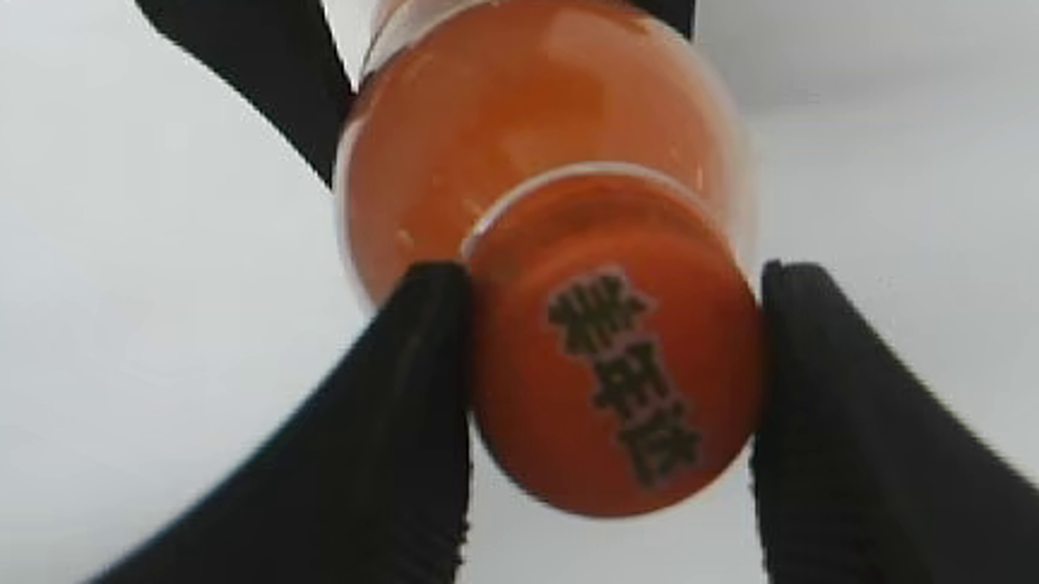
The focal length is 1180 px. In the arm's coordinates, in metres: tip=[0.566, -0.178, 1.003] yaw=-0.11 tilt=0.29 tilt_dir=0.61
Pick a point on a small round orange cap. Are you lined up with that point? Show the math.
Small round orange cap: at (621, 380)
Going straight down, the gripper lands at: (619, 365)
Offset right in the picture ≈ -0.004 m
Offset up in the picture ≈ 0.005 m
Picture right, in the arm's axes = (cos(yaw), sin(yaw)) = (cos(-0.11), sin(-0.11)) = (0.994, -0.110)
Picture up, in the arm's axes = (-sin(yaw), cos(yaw)) = (0.110, 0.994)
Move = offset right × picture right + offset up × picture up = -0.004 × (0.994, -0.110) + 0.005 × (0.110, 0.994) = (-0.003, 0.005) m
Target = tip + move = (0.566, -0.178) + (-0.003, 0.005) = (0.563, -0.173) m
Length of the move = √((-0.003)² + 0.005²) = 0.006 m
Lined up (within 0.02 m)? 0.006 < 0.02, so yes
